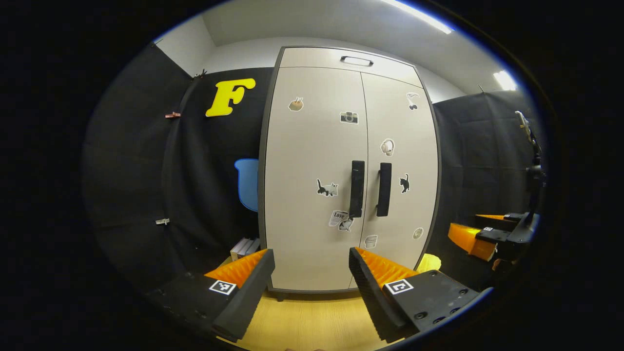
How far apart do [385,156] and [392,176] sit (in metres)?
0.063

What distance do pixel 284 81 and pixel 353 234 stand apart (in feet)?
1.696

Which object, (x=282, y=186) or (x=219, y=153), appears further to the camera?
(x=219, y=153)

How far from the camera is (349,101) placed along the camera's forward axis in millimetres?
366

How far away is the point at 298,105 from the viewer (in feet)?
1.189

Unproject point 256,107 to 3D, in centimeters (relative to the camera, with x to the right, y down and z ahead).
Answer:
(-30.7, -44.1, 74.8)

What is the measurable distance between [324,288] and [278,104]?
2.111 feet

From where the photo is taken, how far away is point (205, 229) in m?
0.737

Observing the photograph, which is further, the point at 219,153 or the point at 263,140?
the point at 219,153

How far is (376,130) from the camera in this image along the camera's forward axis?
14.52 inches

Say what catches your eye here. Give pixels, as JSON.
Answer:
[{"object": "wooden floor", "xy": [312, 321]}]

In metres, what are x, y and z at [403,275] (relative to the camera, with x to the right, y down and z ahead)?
(0.066, 0.079, 0.076)

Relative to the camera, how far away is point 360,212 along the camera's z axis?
1.117 feet

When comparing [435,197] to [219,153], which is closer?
[435,197]

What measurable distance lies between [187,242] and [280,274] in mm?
797

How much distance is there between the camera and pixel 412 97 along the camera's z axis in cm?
36.8

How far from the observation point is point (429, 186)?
0.375 metres

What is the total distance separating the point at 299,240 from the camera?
0.378 meters
